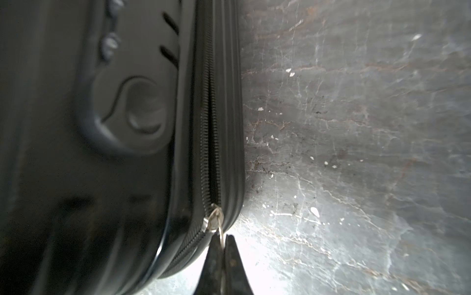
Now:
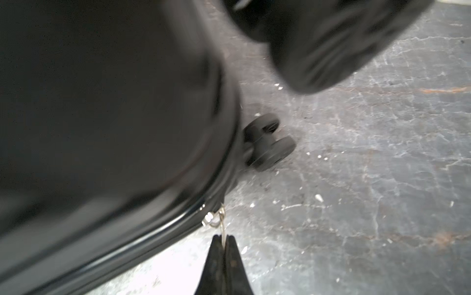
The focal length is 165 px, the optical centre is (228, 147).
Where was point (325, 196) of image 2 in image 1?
[322, 211]
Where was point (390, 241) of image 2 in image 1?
[406, 287]
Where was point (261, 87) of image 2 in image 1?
[270, 75]
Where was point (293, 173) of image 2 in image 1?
[289, 179]
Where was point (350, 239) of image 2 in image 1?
[345, 267]
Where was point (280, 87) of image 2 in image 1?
[292, 73]
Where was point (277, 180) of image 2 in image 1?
[270, 183]
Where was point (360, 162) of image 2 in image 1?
[386, 177]
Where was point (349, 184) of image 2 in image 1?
[361, 203]
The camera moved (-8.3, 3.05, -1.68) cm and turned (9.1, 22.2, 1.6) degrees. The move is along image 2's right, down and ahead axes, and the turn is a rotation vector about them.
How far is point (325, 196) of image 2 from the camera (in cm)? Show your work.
In image 1: (322, 211)
Lens distortion: small
Without the rotation = (322, 211) rotated by (-9.1, -22.2, -1.6) degrees = (255, 231)
Shift in x = 255 - 325 = -70 px
Pixels from centre = 255 - 228 = 27 px
Depth = (focal length * move right - pixels from centre * move ahead) / shift = (165 * (-8.3) - 27 * (-1.68)) / (-70) = (-1369.5 - (-45.36)) / (-70) = -1324.14 / (-70) = 18.9 cm
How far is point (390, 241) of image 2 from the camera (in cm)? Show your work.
In image 1: (406, 287)
Lens distortion: small, but non-square pixels can throw off triangulation
Depth by eye ≈ 17.2 cm
